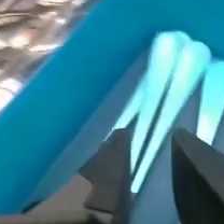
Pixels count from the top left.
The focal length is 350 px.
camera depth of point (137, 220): 18.0cm
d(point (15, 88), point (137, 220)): 10.9cm
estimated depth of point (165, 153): 19.2cm
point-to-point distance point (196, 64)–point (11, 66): 11.7cm
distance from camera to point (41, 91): 15.7cm
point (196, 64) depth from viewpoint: 20.6cm
